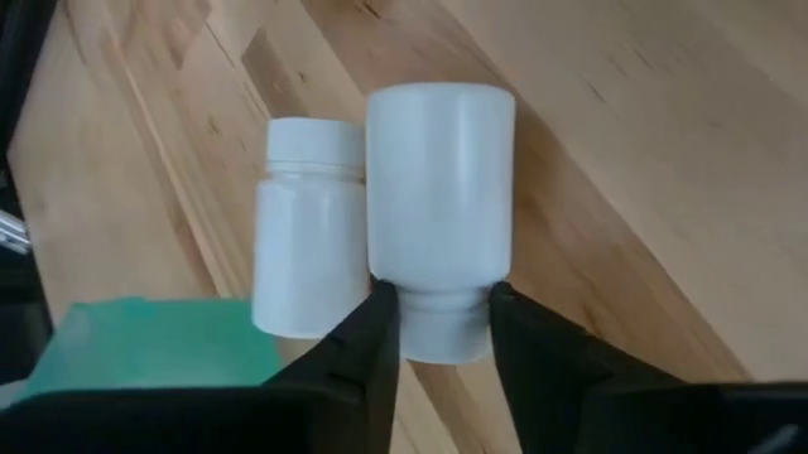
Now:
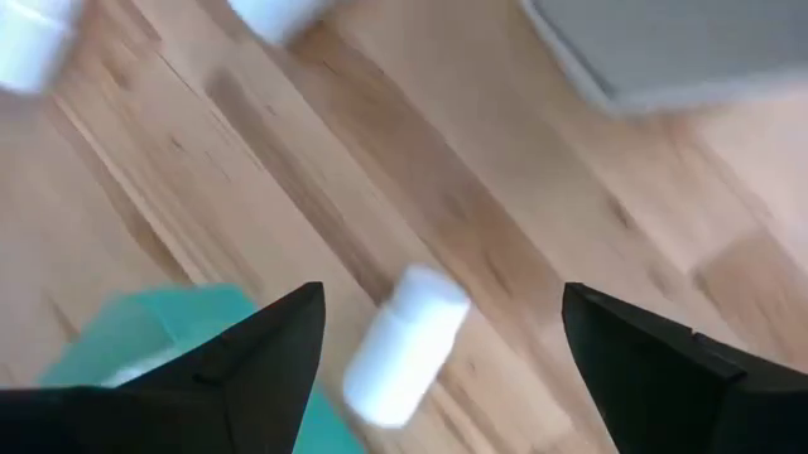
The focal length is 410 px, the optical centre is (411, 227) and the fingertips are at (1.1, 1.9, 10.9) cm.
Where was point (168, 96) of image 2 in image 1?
[210, 71]
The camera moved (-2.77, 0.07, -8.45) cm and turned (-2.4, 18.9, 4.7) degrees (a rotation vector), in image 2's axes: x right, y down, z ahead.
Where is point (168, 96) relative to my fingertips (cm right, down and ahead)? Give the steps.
Same point in image 1: (210, 71)
Lens distortion: small
With the camera's turn undone = (210, 71) rotated by (2.4, -18.9, -4.7) degrees = (-25, 32)
Disparity in x = -25 - 168 = -193 px
Pixels from centre = -25 - 411 = -436 px
Depth = (focal length * move right - pixels from centre * move ahead) / disparity = (410 * (-2.77) - (-436) * (-8.45)) / (-193) = (-1135.7 - 3684.2) / (-193) = -4819.9 / (-193) = 25.0 cm
Right of the camera ~ -15.0 cm
Down from the camera ~ -8.1 cm
Offset = (right, down, depth) - fingertips = (-15.0, -8.1, 25.0) - (1.1, 1.9, 10.9) = (-16.1, -10.0, 14.1) cm
Would closing now pinch that exact spot? no
